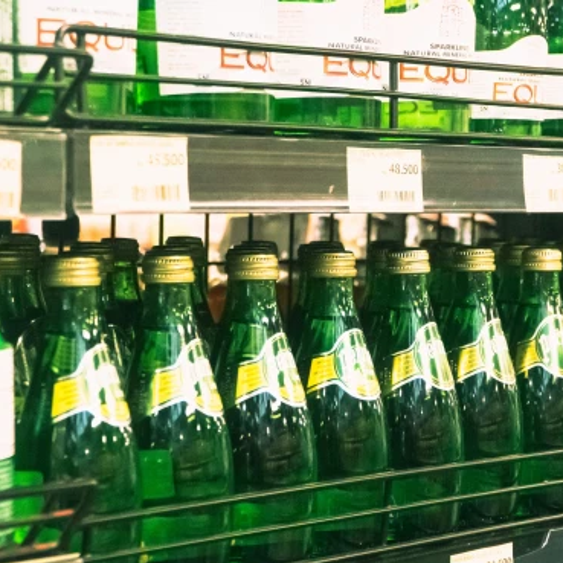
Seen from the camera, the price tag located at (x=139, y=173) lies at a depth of 119cm.
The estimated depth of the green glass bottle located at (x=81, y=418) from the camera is 123cm.
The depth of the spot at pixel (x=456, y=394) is 148cm.
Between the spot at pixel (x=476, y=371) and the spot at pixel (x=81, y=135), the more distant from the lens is the spot at pixel (x=476, y=371).
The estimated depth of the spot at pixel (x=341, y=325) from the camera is 139cm.
